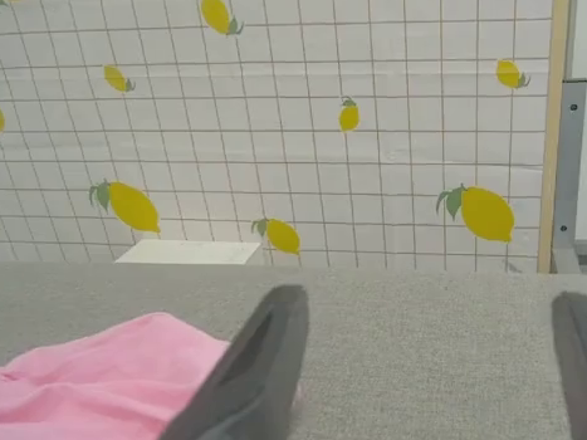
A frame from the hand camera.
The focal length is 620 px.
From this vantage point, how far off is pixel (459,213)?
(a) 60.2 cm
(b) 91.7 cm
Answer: (b)
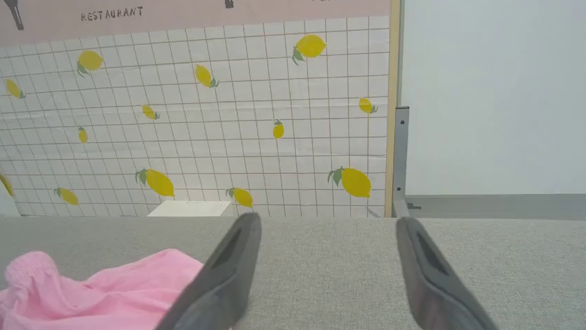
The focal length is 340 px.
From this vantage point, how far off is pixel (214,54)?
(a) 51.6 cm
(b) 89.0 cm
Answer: (b)
